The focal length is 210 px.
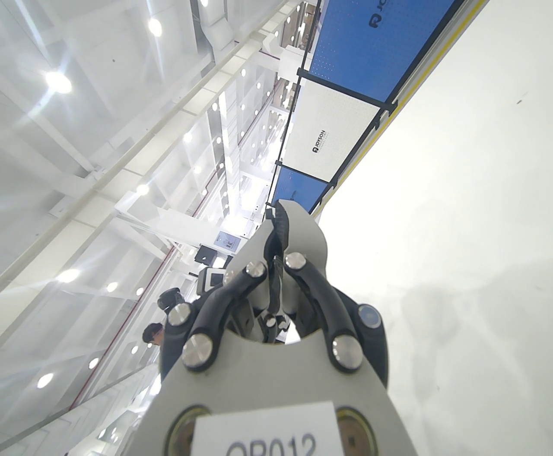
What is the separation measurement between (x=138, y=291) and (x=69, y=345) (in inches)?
92.58

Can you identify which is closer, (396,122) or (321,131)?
(396,122)

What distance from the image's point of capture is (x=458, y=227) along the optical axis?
0.177 m

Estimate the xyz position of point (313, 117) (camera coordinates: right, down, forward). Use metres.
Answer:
(0.417, -1.265, 2.442)

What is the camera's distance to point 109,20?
486.9 centimetres

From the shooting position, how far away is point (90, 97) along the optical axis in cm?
524.0

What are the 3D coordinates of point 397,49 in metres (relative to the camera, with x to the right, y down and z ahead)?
(1.048, -1.513, 1.755)

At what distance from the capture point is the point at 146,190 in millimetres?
6442

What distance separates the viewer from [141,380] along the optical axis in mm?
7798

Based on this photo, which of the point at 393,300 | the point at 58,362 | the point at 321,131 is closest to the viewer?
the point at 393,300

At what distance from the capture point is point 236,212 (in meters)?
9.305

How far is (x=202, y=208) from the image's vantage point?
28.761ft

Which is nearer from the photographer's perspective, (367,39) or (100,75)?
(367,39)

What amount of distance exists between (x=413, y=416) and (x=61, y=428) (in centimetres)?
1099.6

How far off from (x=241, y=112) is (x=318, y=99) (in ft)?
26.149

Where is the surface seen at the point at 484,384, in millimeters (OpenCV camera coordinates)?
(124, 102, 118)

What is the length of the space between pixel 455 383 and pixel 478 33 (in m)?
0.397

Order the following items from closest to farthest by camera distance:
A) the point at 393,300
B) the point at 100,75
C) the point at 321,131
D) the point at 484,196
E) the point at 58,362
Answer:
1. the point at 484,196
2. the point at 393,300
3. the point at 321,131
4. the point at 100,75
5. the point at 58,362

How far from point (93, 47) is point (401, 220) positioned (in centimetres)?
803.5

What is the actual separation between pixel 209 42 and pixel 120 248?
8.543m

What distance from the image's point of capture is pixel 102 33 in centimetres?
486.6

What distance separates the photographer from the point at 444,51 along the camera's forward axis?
154.5cm
